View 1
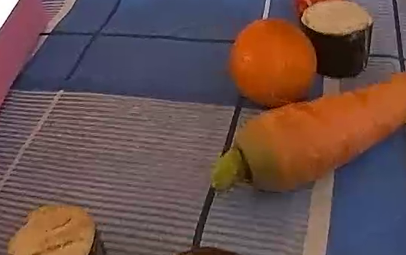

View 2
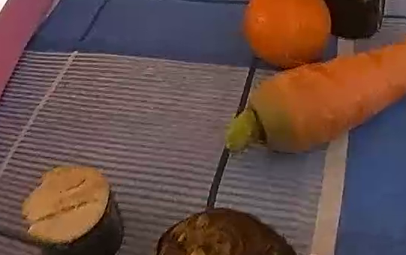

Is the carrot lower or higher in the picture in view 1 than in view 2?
lower
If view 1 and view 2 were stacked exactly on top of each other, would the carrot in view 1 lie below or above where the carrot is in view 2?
below
